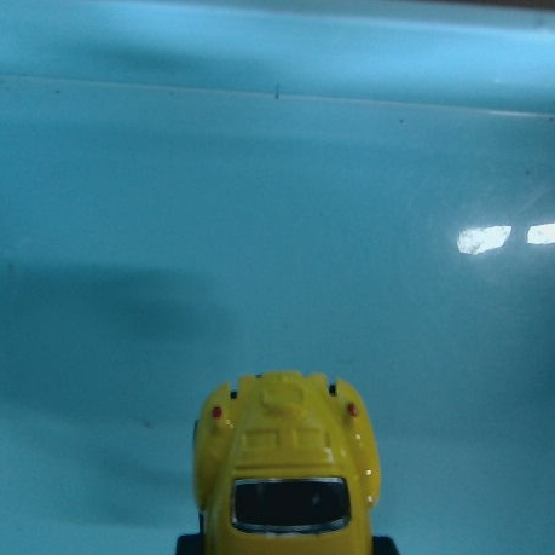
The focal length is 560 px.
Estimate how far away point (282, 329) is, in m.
0.213
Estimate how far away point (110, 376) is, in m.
0.217
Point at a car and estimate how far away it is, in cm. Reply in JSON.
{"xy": [285, 466], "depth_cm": 12.1}
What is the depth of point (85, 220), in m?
0.203
